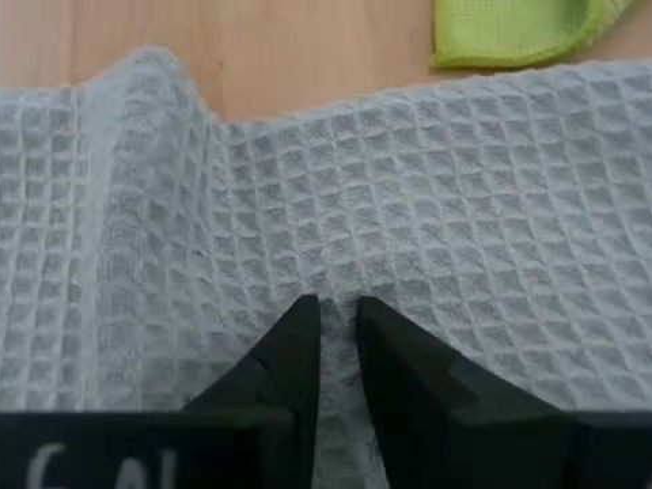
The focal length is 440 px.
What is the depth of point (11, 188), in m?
0.12
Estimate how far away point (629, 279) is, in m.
0.10
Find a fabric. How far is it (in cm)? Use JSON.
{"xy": [493, 33], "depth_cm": 12.1}
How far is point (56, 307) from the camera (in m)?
0.11
